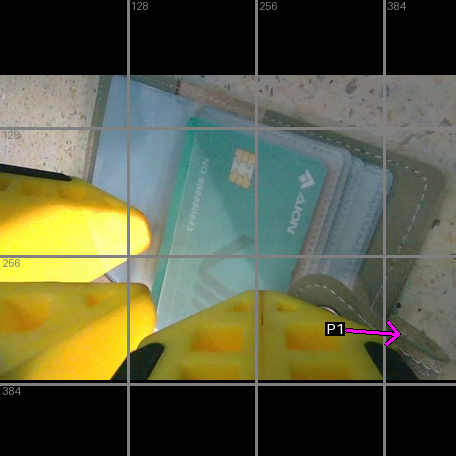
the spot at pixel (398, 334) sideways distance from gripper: 3.1cm right.
